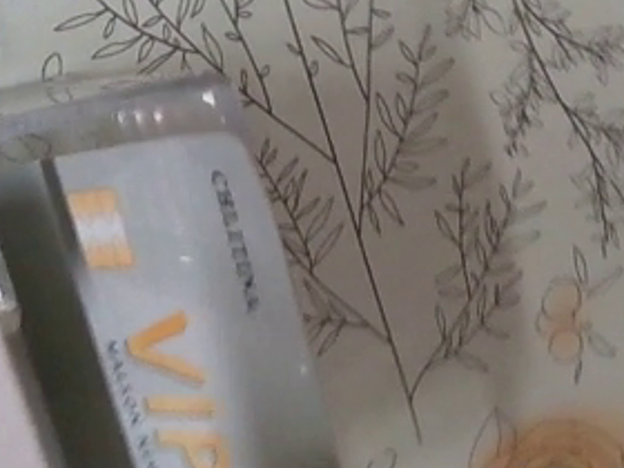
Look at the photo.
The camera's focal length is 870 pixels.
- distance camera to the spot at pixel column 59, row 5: 0.16 m.
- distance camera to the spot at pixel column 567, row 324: 0.19 m.
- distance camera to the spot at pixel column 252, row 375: 0.11 m.
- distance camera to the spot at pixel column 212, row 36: 0.16 m.
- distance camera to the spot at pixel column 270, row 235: 0.10 m.
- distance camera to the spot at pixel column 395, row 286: 0.18 m.
